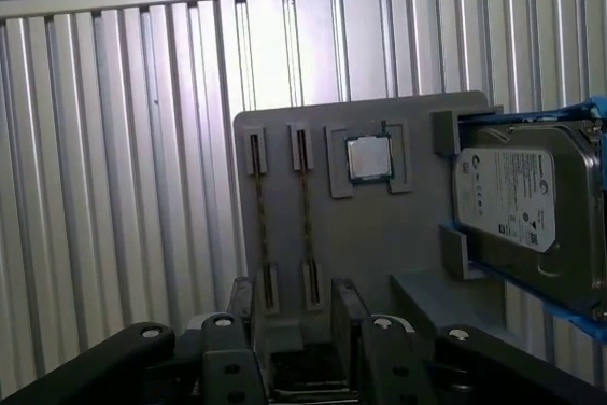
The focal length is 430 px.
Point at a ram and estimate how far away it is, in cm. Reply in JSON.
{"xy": [306, 220], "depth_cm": 34.3}
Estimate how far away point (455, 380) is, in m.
0.103
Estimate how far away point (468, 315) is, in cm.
25.8
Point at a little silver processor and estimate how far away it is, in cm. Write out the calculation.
Location: (370, 157)
Edge pixels: (347, 160), (391, 156)
Size in the image = √((391 − 347)² + (160 − 156)²) = 44 px
Actual size ≈ 3.5 cm
Depth = focal length × actual size / size in the image = 430 × 3.5 / 44 = 34.2 cm
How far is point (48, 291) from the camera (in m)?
0.357
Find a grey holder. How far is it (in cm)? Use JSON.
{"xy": [413, 220], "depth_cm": 34.5}
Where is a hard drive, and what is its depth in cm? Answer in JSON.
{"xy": [521, 198], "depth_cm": 25.2}
